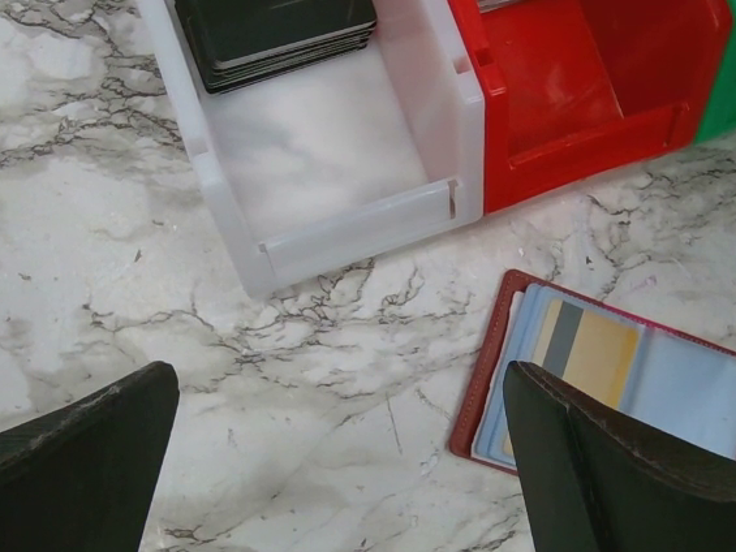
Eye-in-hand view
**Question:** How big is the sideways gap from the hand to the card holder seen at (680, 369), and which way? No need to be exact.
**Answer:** 18cm to the right

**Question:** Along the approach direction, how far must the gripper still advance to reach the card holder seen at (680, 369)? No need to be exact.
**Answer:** 9cm

